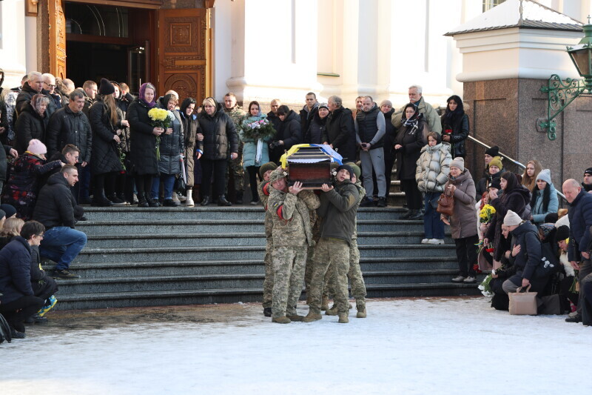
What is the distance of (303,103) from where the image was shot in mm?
18125

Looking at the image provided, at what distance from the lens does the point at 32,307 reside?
967 centimetres

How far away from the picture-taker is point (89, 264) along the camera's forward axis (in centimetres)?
1179

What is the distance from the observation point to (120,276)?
39.2ft

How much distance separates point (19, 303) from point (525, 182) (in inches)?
281

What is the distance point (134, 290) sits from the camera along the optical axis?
1184cm

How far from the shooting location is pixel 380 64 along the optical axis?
19922 millimetres

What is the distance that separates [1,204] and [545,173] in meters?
6.90

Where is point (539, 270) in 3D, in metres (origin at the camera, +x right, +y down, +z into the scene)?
(2.80, 0.84, 11.40)

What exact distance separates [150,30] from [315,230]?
870 cm

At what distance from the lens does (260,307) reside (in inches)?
461

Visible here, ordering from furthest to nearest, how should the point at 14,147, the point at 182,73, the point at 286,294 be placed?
the point at 182,73 > the point at 14,147 > the point at 286,294

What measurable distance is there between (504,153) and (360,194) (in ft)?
16.3

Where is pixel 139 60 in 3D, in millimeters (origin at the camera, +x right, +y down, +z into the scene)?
(-3019, -2641, 19109)

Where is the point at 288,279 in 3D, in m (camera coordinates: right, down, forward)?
(-0.07, 0.87, 10.52)

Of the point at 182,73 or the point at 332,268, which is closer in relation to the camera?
the point at 332,268

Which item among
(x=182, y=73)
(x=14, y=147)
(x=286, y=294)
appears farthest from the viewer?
(x=182, y=73)

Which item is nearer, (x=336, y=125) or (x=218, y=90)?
(x=336, y=125)

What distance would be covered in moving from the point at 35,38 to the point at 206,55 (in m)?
2.99

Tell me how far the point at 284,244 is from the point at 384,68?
1003cm

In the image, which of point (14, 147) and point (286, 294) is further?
point (14, 147)

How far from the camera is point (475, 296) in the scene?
13.2 m

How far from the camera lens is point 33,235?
9.89 meters
